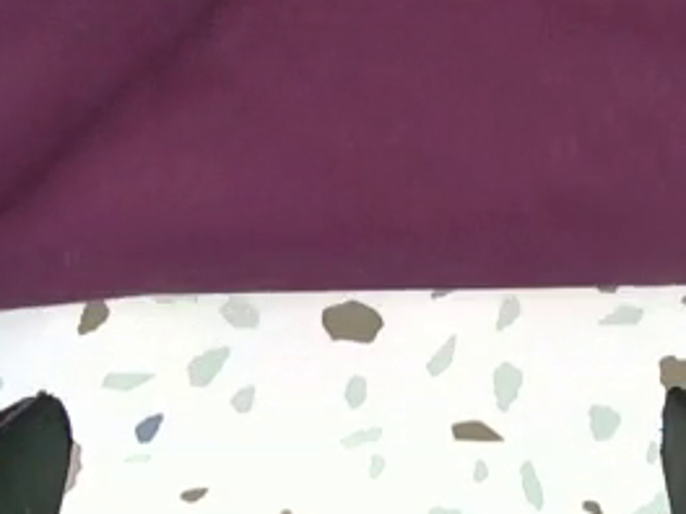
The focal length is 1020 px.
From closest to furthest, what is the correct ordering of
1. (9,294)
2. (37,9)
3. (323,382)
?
(37,9)
(9,294)
(323,382)

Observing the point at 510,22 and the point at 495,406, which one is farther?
the point at 495,406

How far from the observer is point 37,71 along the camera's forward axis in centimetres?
27.4

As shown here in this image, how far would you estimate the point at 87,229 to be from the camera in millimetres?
288

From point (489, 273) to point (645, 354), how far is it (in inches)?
2.55

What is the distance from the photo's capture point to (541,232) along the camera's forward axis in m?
0.310

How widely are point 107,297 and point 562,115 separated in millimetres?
144

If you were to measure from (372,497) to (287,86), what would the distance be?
0.141 meters

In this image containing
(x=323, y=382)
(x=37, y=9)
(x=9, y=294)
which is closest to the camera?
(x=37, y=9)

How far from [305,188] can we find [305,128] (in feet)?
0.058

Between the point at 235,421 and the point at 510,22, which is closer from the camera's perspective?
the point at 510,22

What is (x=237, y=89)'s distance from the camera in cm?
28.0

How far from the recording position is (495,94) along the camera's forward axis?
11.52 inches

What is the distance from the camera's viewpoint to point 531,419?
1.099 feet

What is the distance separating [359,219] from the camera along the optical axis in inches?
11.80

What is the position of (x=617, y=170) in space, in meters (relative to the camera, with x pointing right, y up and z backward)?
(0.084, 0.027, -0.306)

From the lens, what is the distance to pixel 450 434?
333mm

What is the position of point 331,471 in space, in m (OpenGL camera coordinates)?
(-0.003, -0.069, -0.332)

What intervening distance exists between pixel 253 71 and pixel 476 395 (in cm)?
12.8

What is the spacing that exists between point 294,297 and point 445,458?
78 mm

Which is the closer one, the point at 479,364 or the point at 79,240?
the point at 79,240

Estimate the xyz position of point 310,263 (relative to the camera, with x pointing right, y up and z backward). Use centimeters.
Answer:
(-0.9, -0.2, -30.3)

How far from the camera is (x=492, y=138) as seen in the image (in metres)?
0.297
